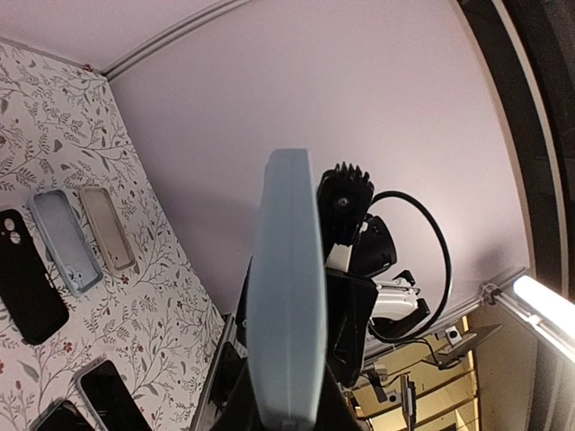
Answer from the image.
[request] distance left right from fingers to the phone case at [52, 213]? Report lengths in meters.
[reply] Left by 0.323 m
[request] What is the depth gap between the gripper fingertips and the phone case at [52, 213], along the approach direction only? Report lengths in meters.
[reply] 0.244 m
